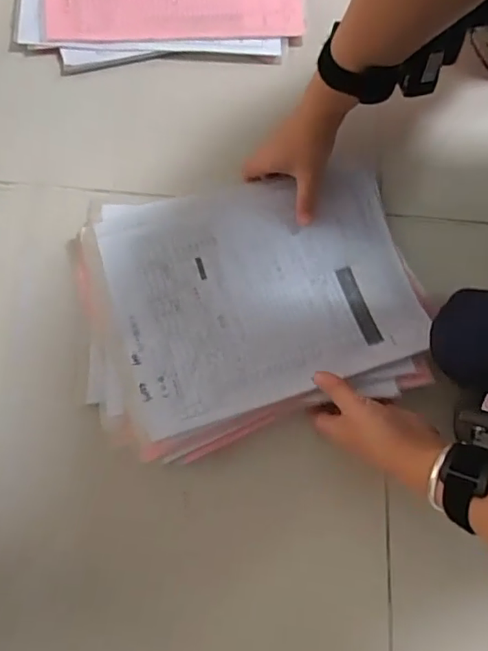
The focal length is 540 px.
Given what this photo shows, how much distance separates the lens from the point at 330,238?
22.24 inches

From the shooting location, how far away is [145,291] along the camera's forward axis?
54.3 cm

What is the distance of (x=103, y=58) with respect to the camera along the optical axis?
60.5 centimetres

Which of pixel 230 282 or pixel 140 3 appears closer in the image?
pixel 230 282

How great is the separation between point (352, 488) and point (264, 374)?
0.201 m

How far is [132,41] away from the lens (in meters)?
0.612

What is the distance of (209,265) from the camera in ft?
1.824

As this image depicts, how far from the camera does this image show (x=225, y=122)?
2.190 ft

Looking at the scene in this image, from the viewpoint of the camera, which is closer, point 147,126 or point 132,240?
point 132,240

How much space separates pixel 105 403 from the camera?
522mm

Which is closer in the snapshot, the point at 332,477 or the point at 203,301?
the point at 203,301

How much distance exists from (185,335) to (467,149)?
41.4cm

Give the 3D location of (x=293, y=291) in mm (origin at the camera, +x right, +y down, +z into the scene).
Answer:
(52, -37, 556)

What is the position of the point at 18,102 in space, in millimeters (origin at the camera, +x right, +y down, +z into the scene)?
(-256, -256, 610)

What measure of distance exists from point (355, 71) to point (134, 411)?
0.348 meters

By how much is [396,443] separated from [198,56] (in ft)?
1.596

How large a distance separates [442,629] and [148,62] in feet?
4.167

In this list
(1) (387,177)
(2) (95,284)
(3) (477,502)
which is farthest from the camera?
(1) (387,177)

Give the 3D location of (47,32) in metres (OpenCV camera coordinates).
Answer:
(-0.224, -0.338, 0.609)

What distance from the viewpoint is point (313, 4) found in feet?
2.126

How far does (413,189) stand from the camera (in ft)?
2.050

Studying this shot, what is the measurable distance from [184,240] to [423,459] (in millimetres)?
308

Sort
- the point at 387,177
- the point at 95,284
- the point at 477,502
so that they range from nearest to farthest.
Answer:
the point at 477,502 < the point at 95,284 < the point at 387,177
